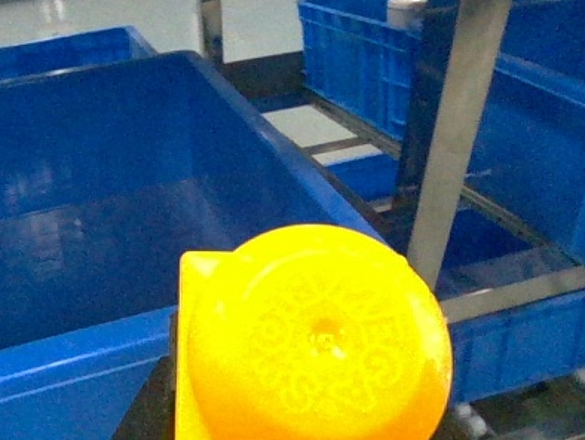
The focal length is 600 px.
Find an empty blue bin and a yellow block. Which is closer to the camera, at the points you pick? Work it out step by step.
Empty blue bin: at (12, 263), depth ≈ 68.7 cm
Yellow block: at (309, 397), depth ≈ 6.3 cm
Comparison: 6.3 < 68.7
Closer to the camera: yellow block
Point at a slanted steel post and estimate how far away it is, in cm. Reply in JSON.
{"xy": [463, 72], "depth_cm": 40.9}
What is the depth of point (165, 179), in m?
0.791
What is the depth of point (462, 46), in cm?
39.5
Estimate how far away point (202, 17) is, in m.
1.094
